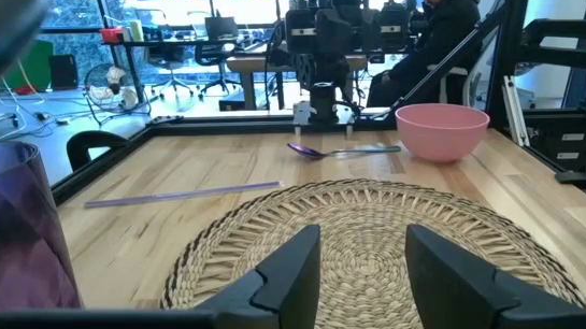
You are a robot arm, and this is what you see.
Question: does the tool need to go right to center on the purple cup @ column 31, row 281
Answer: No

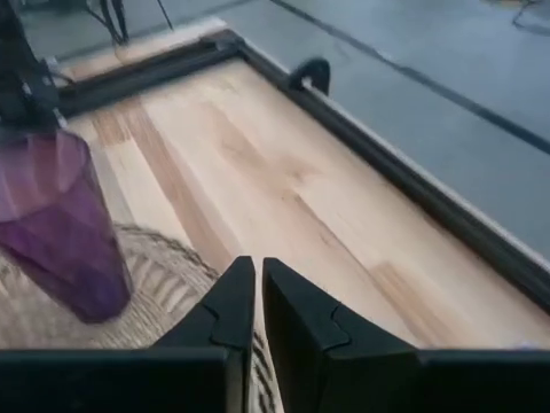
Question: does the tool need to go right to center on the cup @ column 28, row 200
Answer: No

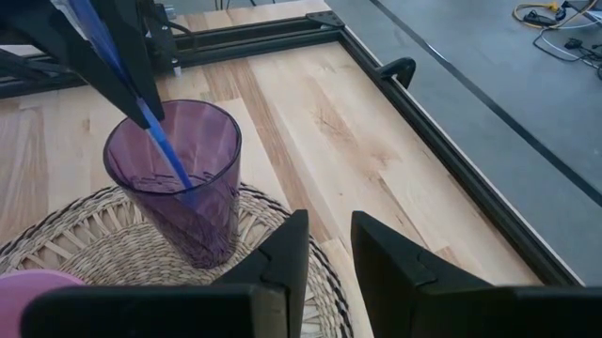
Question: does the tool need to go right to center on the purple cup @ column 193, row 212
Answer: No

